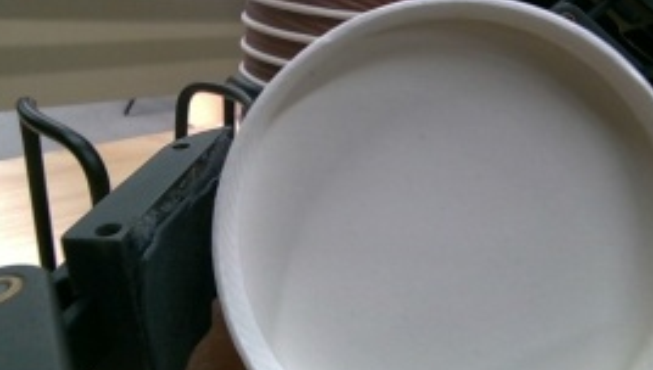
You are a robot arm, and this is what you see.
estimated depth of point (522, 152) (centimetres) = 7.8
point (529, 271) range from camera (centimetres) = 8.9
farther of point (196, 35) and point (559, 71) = point (196, 35)
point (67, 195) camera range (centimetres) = 42.1
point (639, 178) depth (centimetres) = 7.1
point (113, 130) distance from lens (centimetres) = 230.1
